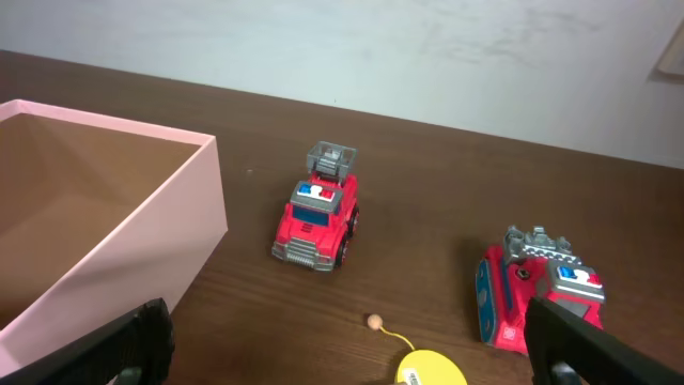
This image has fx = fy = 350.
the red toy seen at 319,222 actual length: 11cm
